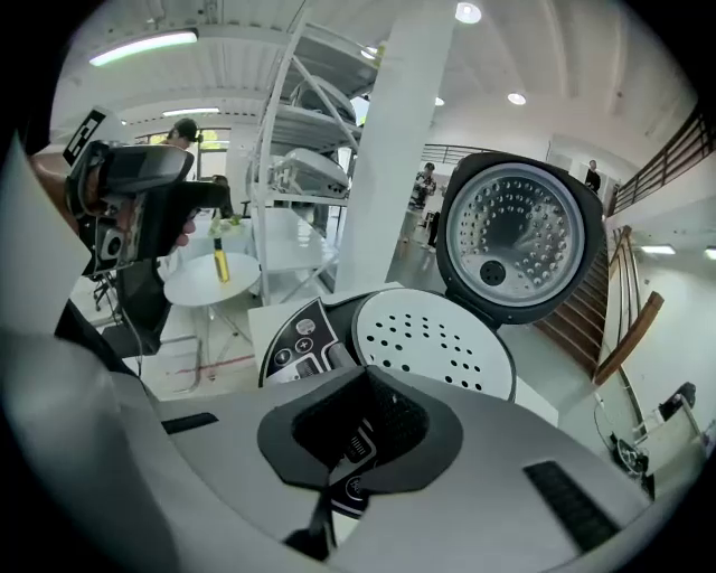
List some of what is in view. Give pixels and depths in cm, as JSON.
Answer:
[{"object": "plate", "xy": [435, 341], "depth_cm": 25.9}, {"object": "lid", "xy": [520, 241], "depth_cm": 21.1}]

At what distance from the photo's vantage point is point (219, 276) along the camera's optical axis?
2.026 ft

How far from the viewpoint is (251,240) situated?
3.880 ft

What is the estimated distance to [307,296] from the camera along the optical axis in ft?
4.91

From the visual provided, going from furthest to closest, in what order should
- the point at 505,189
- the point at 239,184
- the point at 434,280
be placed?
the point at 239,184, the point at 434,280, the point at 505,189

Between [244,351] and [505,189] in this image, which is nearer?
[505,189]

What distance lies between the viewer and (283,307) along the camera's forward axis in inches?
18.37

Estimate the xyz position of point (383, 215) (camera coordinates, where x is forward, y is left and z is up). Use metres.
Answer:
(0.826, -0.083, 0.357)

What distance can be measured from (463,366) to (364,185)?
82.6 centimetres

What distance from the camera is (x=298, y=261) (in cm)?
105.7

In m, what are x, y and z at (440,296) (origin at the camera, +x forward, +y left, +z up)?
(0.307, -0.140, -0.021)

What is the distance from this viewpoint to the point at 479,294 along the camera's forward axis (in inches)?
11.24

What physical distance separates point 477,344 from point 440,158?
7.94 meters

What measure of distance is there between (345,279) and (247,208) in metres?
2.35

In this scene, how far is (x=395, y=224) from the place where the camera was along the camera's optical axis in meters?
0.89

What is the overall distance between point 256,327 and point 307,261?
757 millimetres

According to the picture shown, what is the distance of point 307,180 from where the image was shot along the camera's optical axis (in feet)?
2.52

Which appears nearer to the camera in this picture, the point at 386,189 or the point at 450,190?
the point at 450,190
